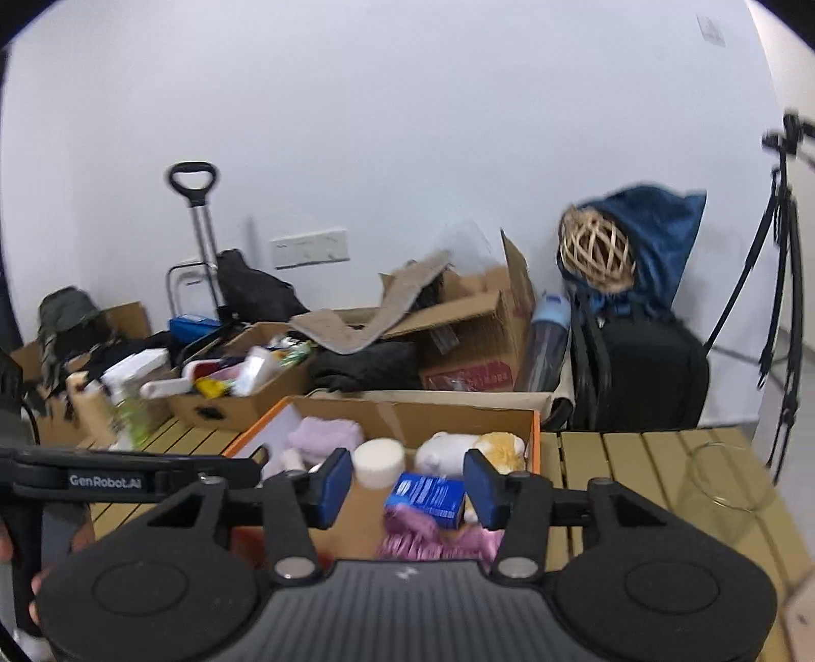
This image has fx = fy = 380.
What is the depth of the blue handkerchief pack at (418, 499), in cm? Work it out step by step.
Actual size ≈ 7.5 cm
Edges: (389, 496), (464, 505)
Apparent size = √((464 − 389)² + (505 − 496)²) = 76 px
Depth = focal length × actual size ÷ apparent size = 380 × 7.5 ÷ 76 = 37.5 cm
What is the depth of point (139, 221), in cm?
113.3
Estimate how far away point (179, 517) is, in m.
0.072
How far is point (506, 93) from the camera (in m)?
0.756
